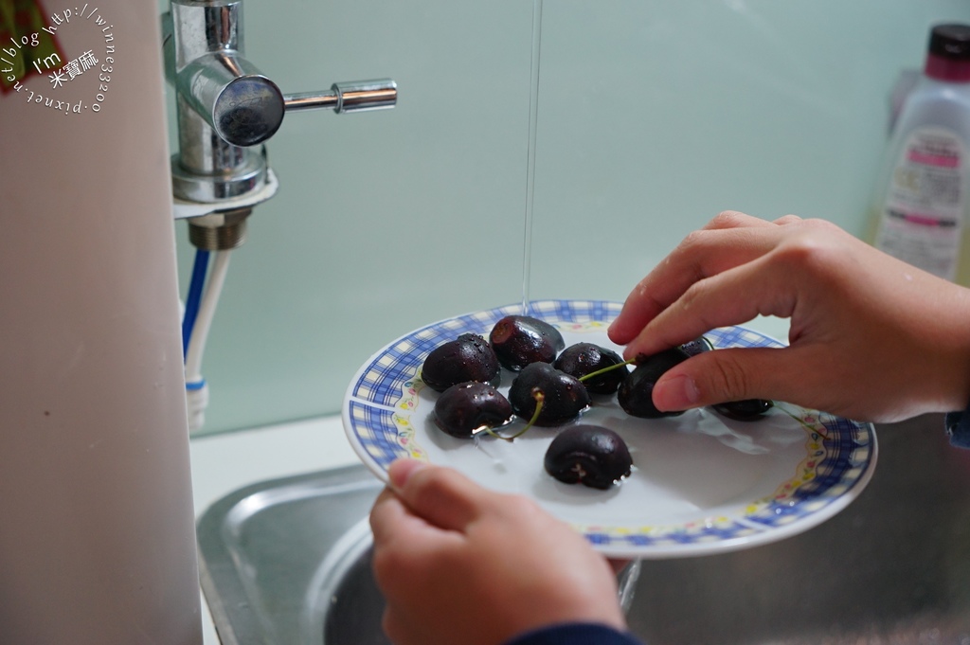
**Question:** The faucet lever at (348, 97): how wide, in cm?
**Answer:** 1.2

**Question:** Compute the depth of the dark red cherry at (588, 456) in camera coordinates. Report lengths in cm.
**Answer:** 53.1

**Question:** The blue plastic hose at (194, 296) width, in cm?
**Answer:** 0.7

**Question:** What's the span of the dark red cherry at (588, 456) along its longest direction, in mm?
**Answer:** 31

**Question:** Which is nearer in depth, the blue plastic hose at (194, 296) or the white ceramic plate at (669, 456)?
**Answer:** white ceramic plate

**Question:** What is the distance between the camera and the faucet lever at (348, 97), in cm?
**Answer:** 62.1

